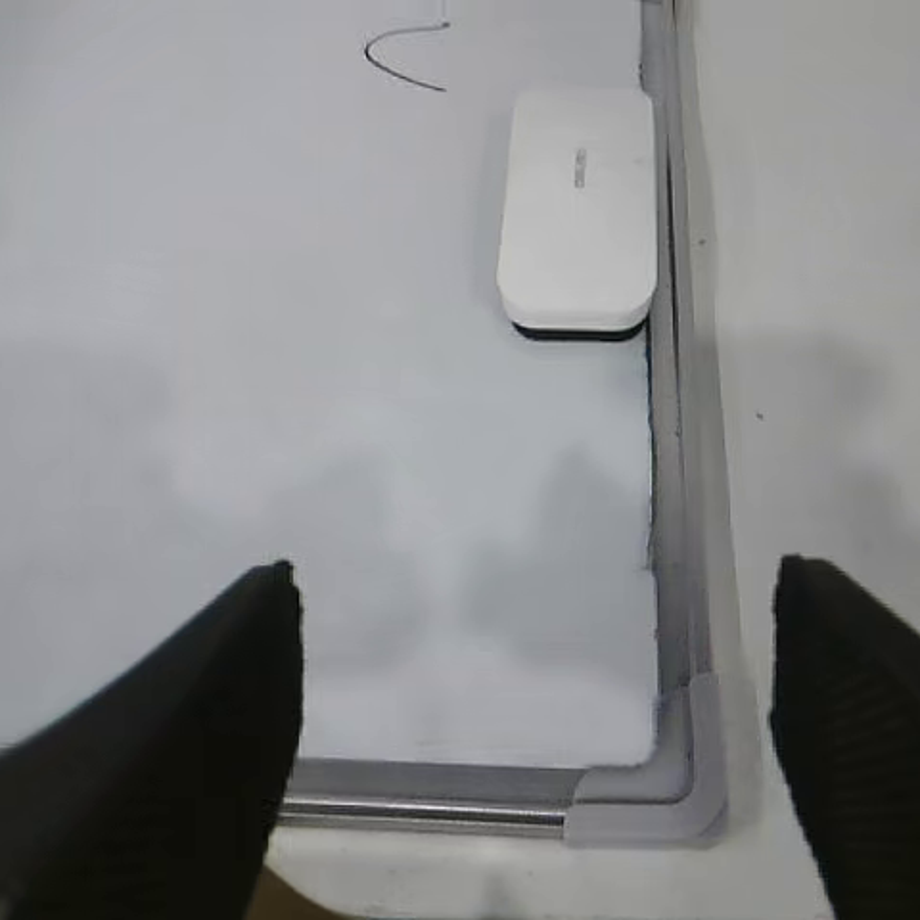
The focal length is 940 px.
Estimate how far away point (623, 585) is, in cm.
32.2
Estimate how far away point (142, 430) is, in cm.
36.0
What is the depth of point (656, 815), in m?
0.293
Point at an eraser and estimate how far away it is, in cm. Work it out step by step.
Position in the image: (577, 209)
Opposite edges: (503, 212), (656, 212)
Apparent size = 656 - 503 = 153 px
Actual size ≈ 6.2 cm
Depth = focal length * actual size / apparent size = 940 * 6.2 / 153 = 38.1 cm
